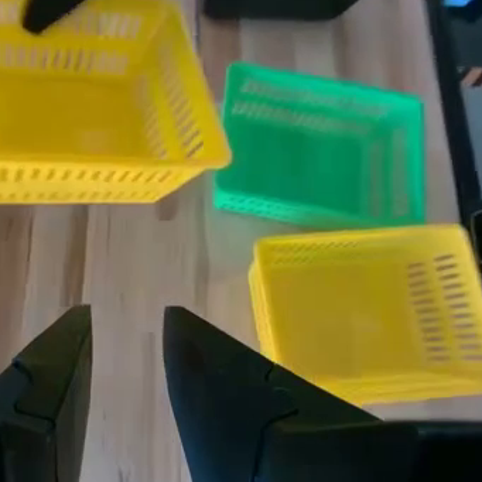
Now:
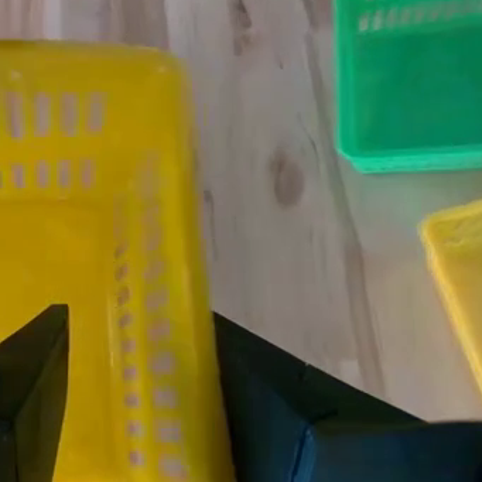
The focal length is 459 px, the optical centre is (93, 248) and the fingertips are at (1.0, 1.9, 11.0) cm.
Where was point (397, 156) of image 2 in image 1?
[247, 197]
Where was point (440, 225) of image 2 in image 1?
[266, 246]
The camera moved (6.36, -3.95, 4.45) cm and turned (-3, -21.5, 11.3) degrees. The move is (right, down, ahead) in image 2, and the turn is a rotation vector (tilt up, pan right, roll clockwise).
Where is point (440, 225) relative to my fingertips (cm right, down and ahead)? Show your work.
In image 1: (266, 246)
Lens distortion: small
Without the rotation = (266, 246) rotated by (3, 21.5, -11.3) degrees = (501, 155)
Disparity in y = 155 - 225 = -70 px
Pixels from centre = 155 - 248 = -93 px
Depth = (focal length × move down - pixels from centre × move ahead) / disparity = (459 × (-3.95) - (-93) × 4.45) / (-70) = (-1813.05 - (-413.85)) / (-70) = -1399.2 / (-70) = 20.0 cm
Right of the camera ≈ 15.3 cm
Down from the camera ≈ -1.0 cm
Offset = (right, down, depth) - fingertips = (15.3, -1.0, 20.0) - (1.0, 1.9, 11.0) = (14.3, -2.9, 9.0) cm
Is that point where the fingertips would close? no
